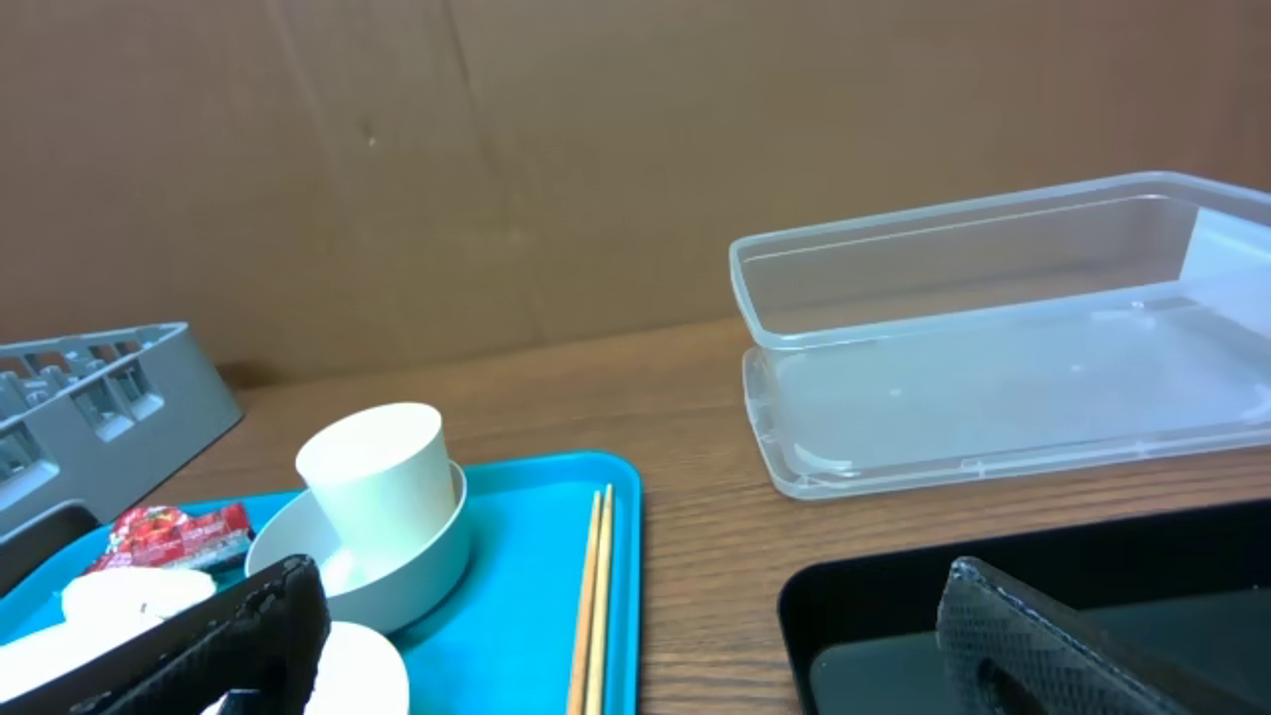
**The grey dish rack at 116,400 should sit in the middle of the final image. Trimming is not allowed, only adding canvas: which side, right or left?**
Left.

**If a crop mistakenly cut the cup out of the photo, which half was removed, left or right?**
Left.

